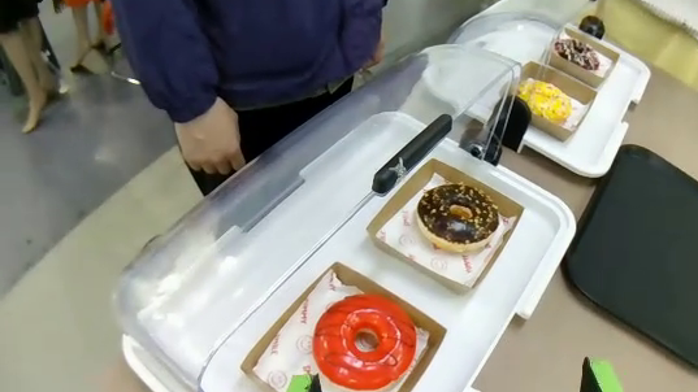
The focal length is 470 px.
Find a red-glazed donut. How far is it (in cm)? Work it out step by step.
Pixel: (368, 369)
Opposite edges: (313, 342), (415, 342)
Span in the image = 415 − 313 = 102 px
Real span ≈ 9.1 cm
Depth = focal length × real span ÷ span in the image = 470 × 9.1 ÷ 102 = 41.9 cm
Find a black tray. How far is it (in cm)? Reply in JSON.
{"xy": [657, 255], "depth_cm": 58.1}
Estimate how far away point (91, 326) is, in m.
1.279
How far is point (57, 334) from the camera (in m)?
1.232
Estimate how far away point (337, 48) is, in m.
0.669
